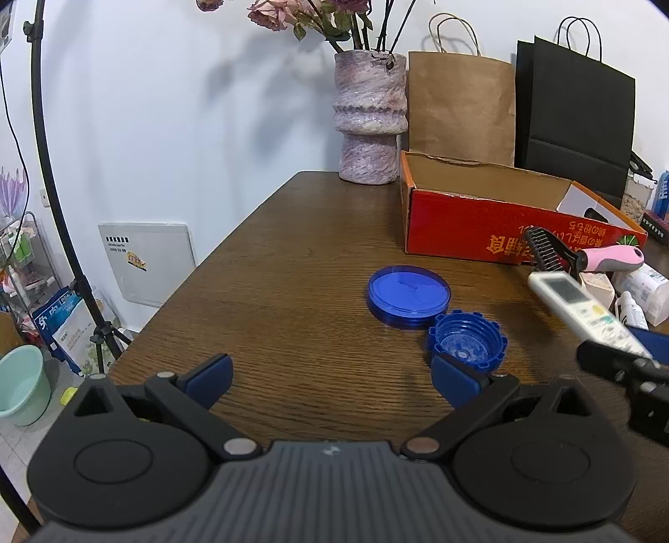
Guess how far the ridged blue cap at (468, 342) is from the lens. 19.4 centimeters
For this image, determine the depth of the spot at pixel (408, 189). 28.5 centimeters
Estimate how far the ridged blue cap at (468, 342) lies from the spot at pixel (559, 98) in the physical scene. 50.1 centimeters
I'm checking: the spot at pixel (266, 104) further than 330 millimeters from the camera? yep
